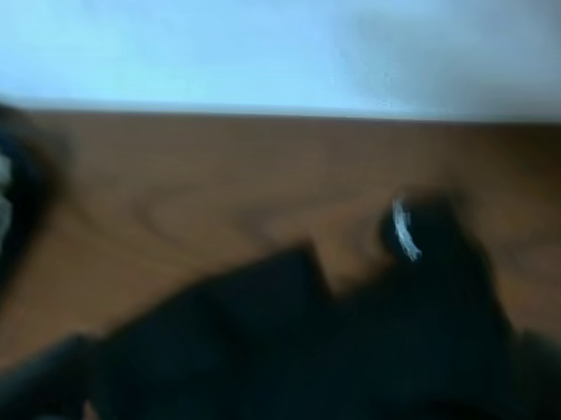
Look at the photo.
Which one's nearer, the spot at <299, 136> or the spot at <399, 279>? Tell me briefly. The spot at <399, 279>, by the look of it.
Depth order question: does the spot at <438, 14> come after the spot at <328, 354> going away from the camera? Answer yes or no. no
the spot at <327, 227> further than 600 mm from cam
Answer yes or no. no
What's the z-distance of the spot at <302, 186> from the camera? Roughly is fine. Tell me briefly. About 381 mm.
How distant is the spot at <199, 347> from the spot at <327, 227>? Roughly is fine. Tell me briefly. Straight line: 139 mm.
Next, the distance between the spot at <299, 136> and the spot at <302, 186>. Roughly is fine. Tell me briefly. Somewhere around 48 mm.
